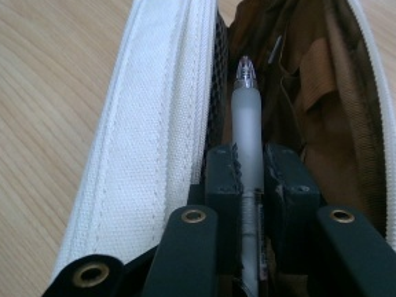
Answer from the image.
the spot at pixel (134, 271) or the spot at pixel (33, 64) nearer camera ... the spot at pixel (134, 271)
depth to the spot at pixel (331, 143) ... 10.4 centimetres
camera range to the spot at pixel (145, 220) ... 9.6 centimetres
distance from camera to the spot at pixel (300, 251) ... 7.5 centimetres
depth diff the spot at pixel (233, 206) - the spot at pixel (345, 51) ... -2.4 centimetres
